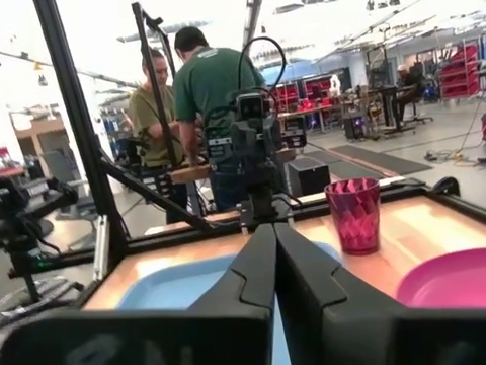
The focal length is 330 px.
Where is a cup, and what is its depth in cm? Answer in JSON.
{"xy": [362, 209], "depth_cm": 52.5}
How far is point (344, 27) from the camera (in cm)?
530.4
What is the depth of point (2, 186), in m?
0.749
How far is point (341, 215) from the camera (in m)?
0.541
